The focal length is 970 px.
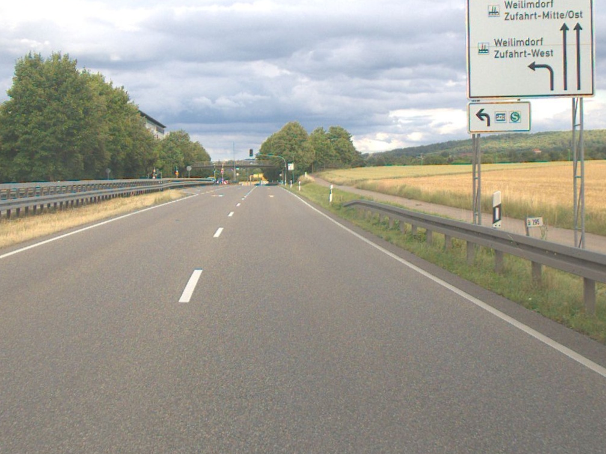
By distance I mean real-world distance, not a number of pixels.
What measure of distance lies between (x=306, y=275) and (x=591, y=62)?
8.38 m

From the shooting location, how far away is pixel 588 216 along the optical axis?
129 feet

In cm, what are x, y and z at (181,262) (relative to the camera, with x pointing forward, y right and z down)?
(1626, -203, 58)

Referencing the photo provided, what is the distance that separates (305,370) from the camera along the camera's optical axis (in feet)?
25.0

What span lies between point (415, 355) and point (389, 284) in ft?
17.1

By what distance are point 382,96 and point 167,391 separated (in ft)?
45.2

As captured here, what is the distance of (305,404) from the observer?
6.63 meters

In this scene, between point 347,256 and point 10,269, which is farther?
point 347,256

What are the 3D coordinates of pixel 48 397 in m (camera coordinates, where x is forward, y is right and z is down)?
(6.54, -1.72, 1.10)

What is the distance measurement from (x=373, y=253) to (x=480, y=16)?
5061 mm

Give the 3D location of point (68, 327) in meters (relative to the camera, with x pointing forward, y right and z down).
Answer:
(9.49, -2.30, 0.94)

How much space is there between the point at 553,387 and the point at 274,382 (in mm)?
2020

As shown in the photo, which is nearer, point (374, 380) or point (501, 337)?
point (374, 380)

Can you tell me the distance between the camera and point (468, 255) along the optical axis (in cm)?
1800

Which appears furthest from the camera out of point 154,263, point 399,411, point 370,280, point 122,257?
point 122,257

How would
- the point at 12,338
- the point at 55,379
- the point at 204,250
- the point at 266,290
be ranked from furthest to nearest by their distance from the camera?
1. the point at 204,250
2. the point at 266,290
3. the point at 12,338
4. the point at 55,379

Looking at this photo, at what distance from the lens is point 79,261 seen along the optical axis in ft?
53.5

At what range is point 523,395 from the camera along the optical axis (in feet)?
22.5

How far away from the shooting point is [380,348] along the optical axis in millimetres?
8634

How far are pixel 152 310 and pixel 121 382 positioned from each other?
3787 mm

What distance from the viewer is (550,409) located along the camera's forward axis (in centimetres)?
642

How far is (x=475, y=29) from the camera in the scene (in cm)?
1950
